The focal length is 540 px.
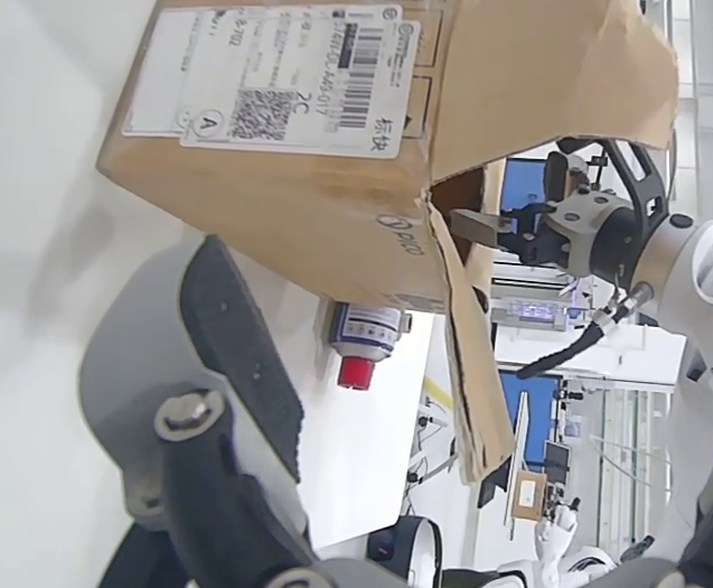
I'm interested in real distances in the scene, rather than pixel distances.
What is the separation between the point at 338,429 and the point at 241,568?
0.57 m

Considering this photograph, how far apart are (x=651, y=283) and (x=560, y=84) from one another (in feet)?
0.63

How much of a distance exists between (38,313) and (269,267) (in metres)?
0.17

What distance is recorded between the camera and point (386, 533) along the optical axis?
113.56 inches

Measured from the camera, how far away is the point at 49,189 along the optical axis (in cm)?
27.0

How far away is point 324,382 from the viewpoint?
0.58 m

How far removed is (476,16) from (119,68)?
182mm

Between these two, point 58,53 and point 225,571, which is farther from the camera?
point 58,53

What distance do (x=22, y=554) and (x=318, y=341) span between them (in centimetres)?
30.6

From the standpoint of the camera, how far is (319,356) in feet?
1.85

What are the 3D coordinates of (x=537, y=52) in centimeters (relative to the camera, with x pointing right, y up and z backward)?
(6.6, 9.2, -18.7)

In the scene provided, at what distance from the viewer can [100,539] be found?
1.071ft

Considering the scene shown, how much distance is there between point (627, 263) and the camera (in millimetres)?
324

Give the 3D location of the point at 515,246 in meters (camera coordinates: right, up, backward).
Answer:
(0.115, 0.034, -0.381)

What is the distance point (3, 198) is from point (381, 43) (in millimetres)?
174

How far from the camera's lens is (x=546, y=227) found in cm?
36.8

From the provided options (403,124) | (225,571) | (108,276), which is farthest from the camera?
(108,276)

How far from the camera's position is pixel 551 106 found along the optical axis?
0.18m

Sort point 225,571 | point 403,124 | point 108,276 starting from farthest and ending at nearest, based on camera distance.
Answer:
point 108,276 > point 403,124 > point 225,571

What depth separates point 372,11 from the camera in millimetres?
269

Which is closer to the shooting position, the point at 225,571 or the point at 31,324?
the point at 225,571

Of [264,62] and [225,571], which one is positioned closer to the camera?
[225,571]

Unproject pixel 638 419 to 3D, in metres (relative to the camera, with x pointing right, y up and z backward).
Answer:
(3.249, -1.517, -5.805)
